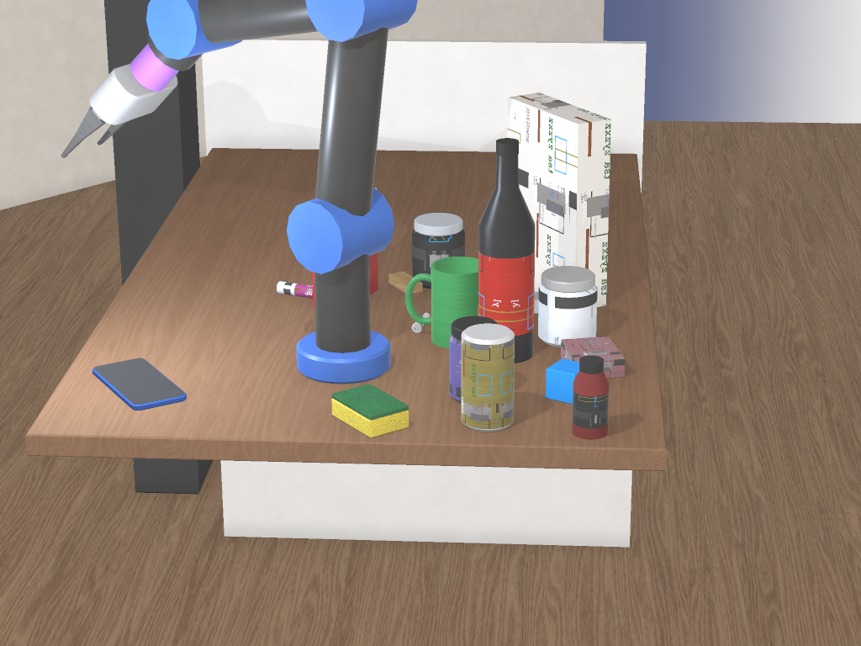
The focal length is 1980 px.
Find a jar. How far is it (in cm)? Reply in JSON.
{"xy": [567, 304], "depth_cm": 270.5}
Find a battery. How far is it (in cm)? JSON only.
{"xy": [294, 289], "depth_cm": 292.8}
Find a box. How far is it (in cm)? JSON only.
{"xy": [564, 182], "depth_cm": 282.5}
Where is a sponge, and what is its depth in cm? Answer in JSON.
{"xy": [370, 410], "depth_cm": 245.0}
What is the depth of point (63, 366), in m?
4.88
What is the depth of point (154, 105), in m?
2.83
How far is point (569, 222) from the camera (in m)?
2.83
